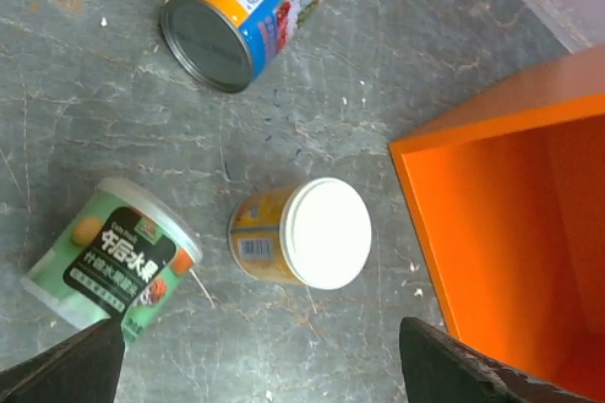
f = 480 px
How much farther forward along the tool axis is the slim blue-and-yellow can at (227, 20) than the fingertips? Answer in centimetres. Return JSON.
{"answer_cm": 18.0}
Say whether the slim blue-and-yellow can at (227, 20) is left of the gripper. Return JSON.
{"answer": true}
